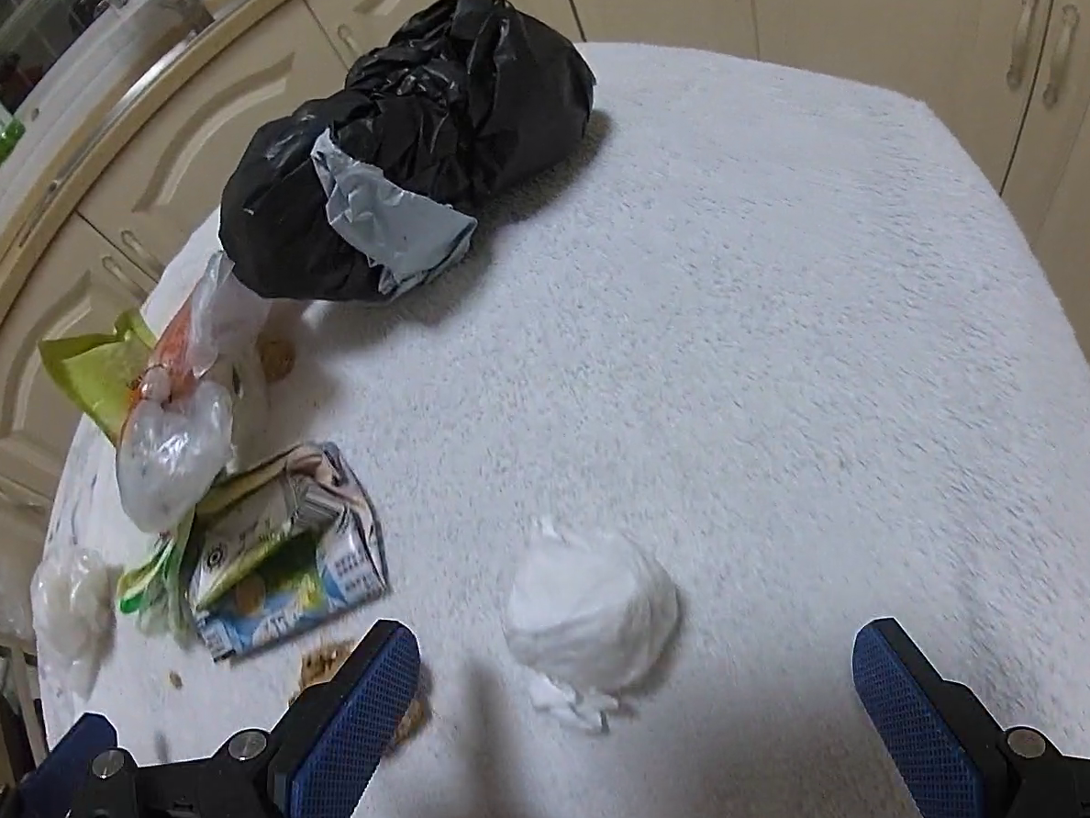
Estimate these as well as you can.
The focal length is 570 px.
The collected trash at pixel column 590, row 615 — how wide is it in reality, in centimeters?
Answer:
My estimate is 3.4cm.
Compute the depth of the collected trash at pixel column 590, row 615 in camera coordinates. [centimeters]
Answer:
Close to 10.9cm.
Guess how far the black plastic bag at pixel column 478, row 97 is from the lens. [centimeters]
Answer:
Around 15.0cm.
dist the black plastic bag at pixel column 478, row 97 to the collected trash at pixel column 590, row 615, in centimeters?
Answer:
Close to 15.9cm.
